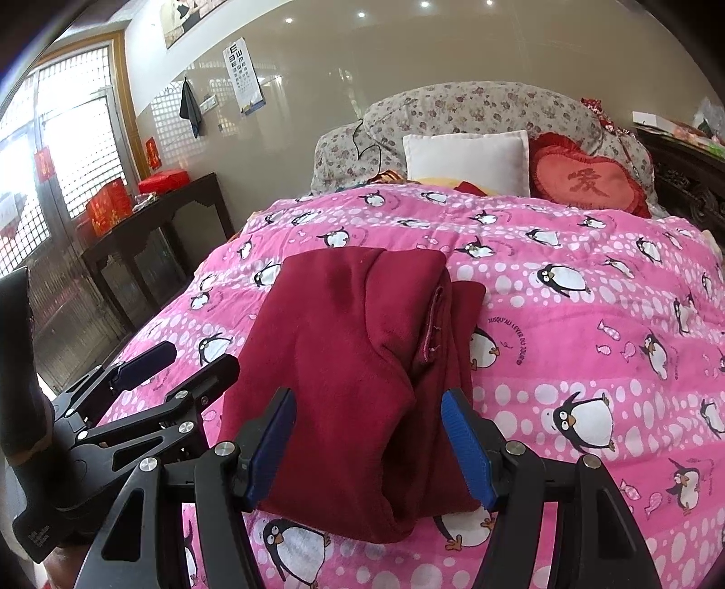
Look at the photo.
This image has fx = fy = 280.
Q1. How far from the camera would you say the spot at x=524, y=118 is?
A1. Around 0.616 metres

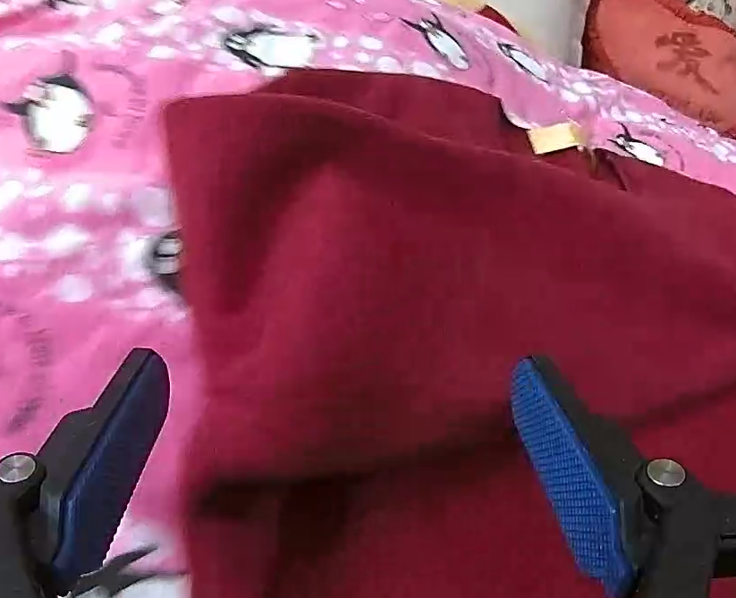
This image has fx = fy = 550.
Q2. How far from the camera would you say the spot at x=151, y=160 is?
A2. Around 0.210 metres

